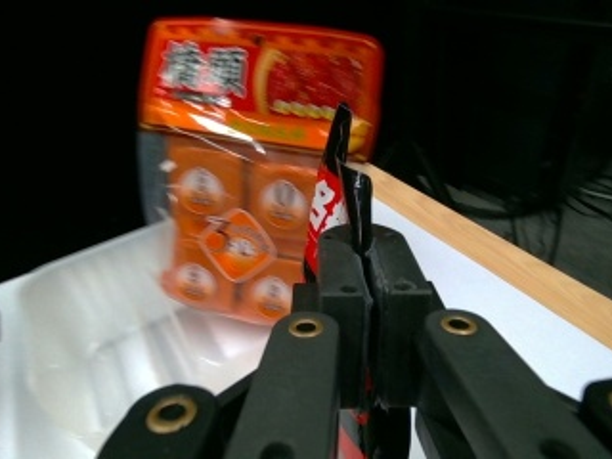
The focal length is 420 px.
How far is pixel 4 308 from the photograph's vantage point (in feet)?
1.432

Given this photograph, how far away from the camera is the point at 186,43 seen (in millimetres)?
314

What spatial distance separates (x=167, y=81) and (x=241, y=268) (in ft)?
0.514

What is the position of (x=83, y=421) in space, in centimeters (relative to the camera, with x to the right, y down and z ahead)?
(-17.0, 14.7, 32.3)

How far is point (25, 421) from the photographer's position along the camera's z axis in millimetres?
328

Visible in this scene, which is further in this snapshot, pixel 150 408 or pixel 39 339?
pixel 39 339

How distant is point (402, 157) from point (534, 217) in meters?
0.573

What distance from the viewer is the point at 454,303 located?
37.9cm

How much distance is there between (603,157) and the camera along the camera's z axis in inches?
67.35

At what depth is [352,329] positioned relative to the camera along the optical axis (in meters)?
0.077

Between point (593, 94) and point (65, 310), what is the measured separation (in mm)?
1525

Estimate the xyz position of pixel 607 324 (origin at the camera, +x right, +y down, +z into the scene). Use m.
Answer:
(0.271, 0.085, 0.361)

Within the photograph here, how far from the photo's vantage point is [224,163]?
1.058 feet

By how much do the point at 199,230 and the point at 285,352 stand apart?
29.1cm

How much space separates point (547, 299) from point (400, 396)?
0.380m

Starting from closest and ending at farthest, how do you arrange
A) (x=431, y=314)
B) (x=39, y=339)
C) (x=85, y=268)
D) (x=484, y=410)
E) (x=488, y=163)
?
(x=484, y=410) < (x=431, y=314) < (x=39, y=339) < (x=85, y=268) < (x=488, y=163)

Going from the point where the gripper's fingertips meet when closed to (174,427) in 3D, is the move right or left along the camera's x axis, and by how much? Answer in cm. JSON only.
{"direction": "left", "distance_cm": 3.0}

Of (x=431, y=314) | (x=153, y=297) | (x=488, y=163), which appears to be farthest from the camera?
(x=488, y=163)

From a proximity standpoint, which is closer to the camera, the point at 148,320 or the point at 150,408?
the point at 150,408

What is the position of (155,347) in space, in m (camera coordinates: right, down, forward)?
(-0.133, 0.105, 0.374)

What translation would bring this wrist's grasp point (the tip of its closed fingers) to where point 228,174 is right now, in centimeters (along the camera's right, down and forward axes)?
(-7.3, -4.9, 21.3)

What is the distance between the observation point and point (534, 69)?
1326 mm

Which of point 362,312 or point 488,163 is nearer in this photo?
point 362,312

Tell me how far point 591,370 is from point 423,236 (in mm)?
206

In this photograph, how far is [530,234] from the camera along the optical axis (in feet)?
4.948

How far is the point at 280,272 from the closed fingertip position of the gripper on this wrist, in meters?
0.231

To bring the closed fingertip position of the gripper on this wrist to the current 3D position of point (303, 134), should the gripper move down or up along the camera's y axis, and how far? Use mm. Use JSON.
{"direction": "up", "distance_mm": 76}
